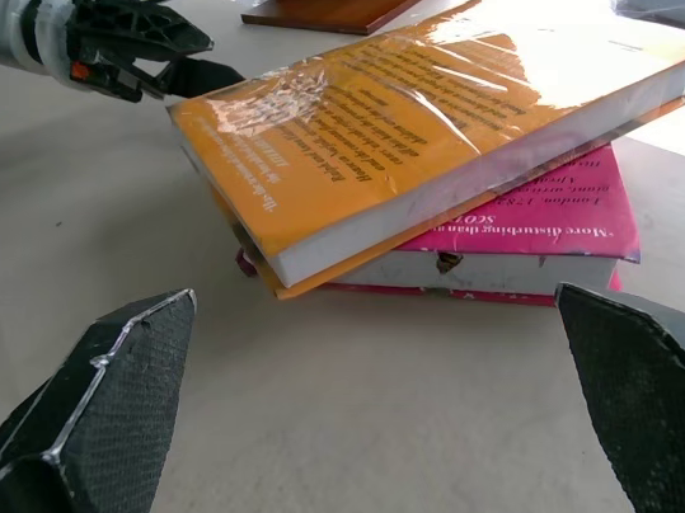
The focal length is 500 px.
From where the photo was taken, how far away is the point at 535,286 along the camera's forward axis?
0.671 feet

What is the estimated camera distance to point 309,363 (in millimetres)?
200

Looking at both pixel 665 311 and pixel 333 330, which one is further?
pixel 333 330

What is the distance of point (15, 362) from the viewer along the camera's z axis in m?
0.221

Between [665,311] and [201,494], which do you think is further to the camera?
[201,494]

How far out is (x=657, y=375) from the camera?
0.234 ft

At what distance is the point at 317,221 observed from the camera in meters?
0.176

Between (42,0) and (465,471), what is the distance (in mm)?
344

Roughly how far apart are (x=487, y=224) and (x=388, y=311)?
5.5 centimetres

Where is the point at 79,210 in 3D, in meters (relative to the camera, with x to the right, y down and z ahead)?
(-0.165, -0.029, 0.307)

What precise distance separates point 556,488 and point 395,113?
15.7 cm

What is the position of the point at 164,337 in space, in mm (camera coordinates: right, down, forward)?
(-31, 14, 87)

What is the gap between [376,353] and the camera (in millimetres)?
200

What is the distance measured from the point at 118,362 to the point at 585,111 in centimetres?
21.0

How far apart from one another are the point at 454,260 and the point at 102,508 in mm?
163

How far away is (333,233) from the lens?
18.3 cm

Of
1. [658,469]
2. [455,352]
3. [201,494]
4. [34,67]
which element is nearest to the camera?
[658,469]

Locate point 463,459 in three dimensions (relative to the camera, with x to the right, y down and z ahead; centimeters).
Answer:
(4.0, 6.7, 16.6)

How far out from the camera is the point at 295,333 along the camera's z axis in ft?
0.696

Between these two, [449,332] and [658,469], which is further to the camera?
[449,332]

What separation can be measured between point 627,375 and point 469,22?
26.6 cm

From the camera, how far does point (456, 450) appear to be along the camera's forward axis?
0.168m

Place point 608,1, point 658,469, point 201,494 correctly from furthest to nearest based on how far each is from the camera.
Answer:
point 608,1
point 201,494
point 658,469
